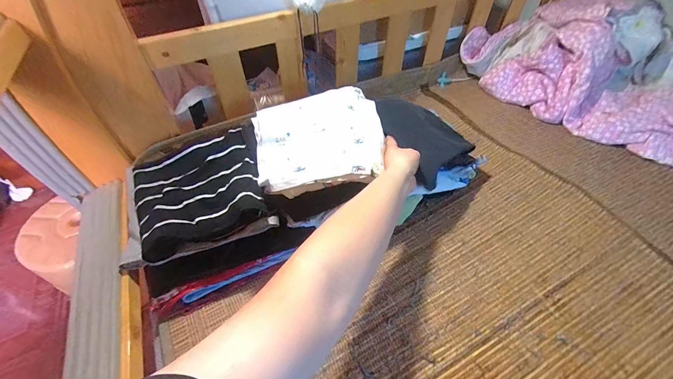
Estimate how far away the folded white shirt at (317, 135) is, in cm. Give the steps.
Edge pixels: (257, 155), (383, 130)
True size ≈ 21.1 cm
Size in the image = sqrt((383 - 257)^2 + (155 - 130)^2) = 128 px
Focal length ≈ 290 px
Depth = focal length * true size / size in the image = 290 * 21.1 / 128 = 47.8 cm
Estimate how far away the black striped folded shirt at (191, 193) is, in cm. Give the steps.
Edge pixels: (137, 218), (258, 172)
True size ≈ 20.9 cm
Size in the image = sqrt((258 - 137)^2 + (218 - 172)^2) = 129 px
Depth = focal length * true size / size in the image = 290 * 20.9 / 129 = 47.0 cm
